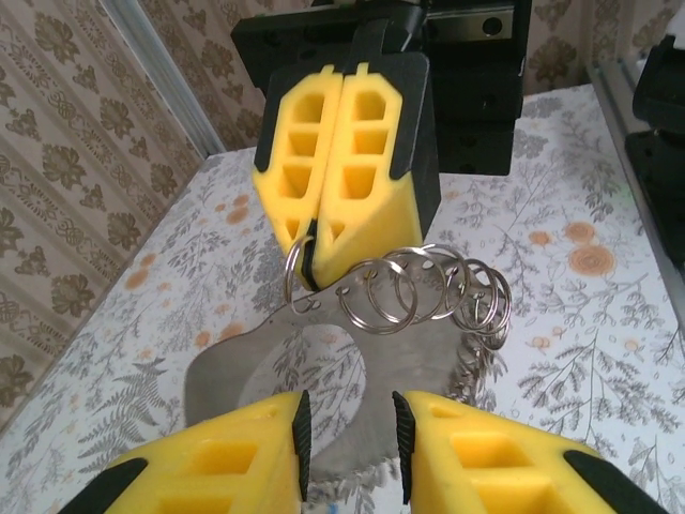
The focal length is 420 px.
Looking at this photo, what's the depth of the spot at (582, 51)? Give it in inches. The spot at (582, 51) sits about 24.8 inches away.
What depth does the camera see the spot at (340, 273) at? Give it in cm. The depth is 12.3 centimeters.
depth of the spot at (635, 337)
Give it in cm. Maybe 33.9 centimeters.
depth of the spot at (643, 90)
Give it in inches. Its depth is about 14.2 inches.
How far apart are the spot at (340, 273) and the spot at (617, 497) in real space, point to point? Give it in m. It's about 0.082 meters.
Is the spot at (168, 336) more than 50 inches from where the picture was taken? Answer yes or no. no
